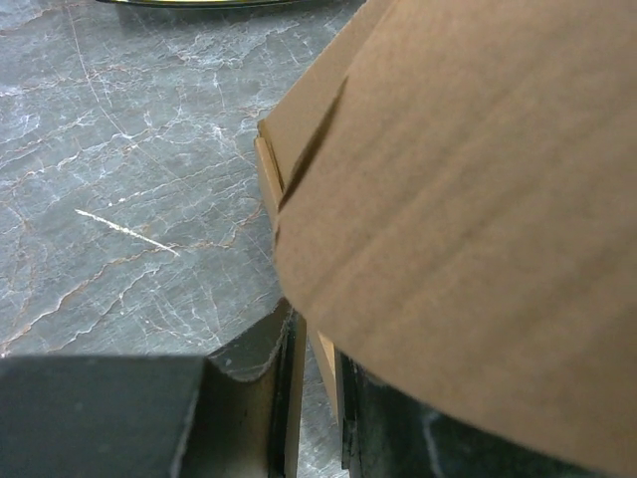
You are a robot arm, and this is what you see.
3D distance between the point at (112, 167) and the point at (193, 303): 10 cm.
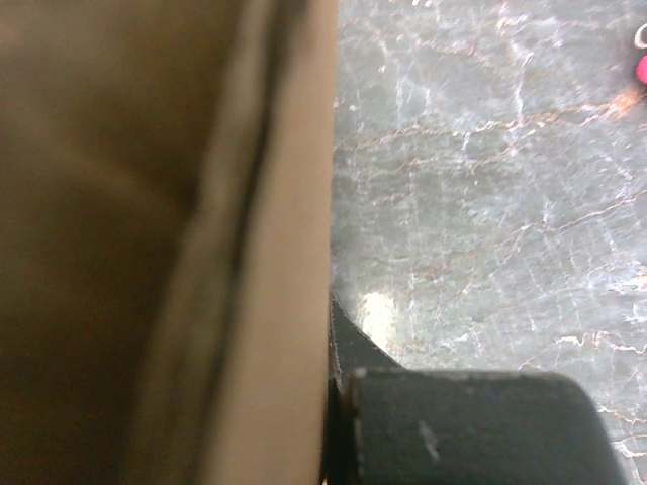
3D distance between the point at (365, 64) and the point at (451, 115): 6 cm.
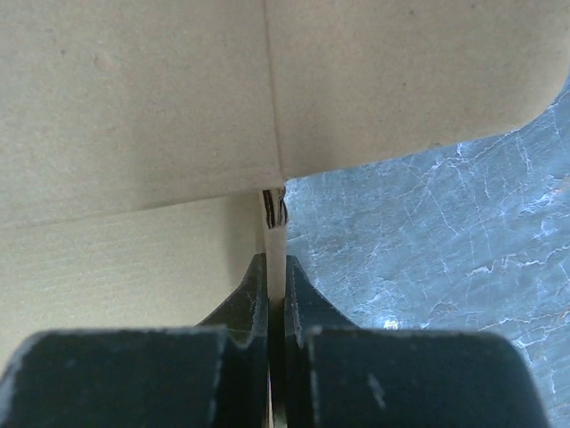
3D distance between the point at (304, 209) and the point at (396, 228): 5 cm.
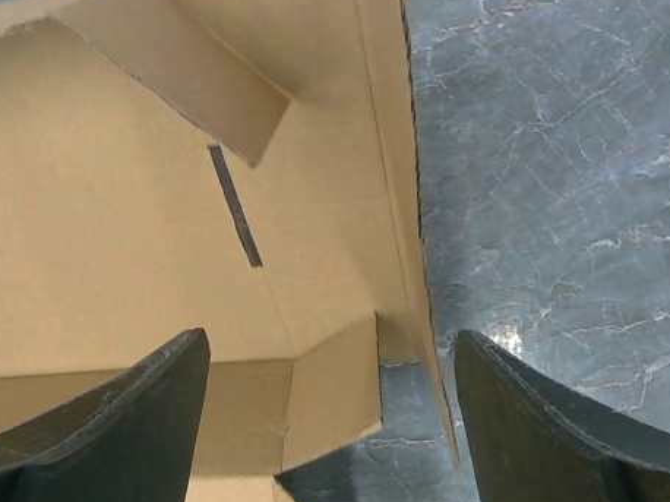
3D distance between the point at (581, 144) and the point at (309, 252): 15 cm.
